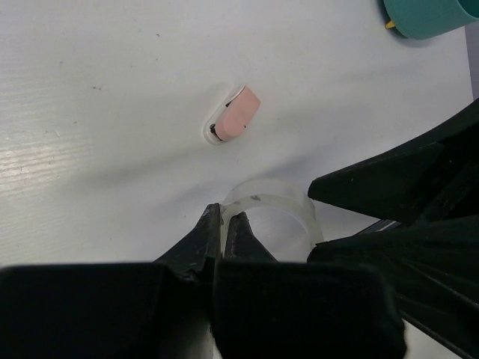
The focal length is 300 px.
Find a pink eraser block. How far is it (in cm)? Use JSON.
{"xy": [238, 114], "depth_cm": 27.3}
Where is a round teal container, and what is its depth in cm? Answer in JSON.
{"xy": [420, 19], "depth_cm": 39.3}
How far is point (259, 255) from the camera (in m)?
0.086
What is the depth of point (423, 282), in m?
0.113
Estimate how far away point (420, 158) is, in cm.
14.8
